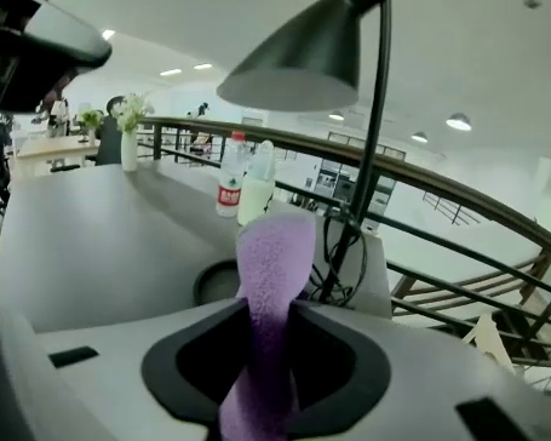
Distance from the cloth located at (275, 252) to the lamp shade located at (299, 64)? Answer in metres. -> About 0.13 metres.
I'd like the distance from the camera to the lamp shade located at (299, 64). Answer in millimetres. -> Looks like 106 millimetres.
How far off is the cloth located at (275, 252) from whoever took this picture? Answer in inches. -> It's roughly 4 inches from the lens.
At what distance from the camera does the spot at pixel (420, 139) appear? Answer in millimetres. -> The spot at pixel (420, 139) sits about 4642 millimetres away.
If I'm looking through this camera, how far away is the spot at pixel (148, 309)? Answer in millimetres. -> Somewhere near 220 millimetres.
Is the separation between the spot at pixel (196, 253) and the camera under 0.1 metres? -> No.
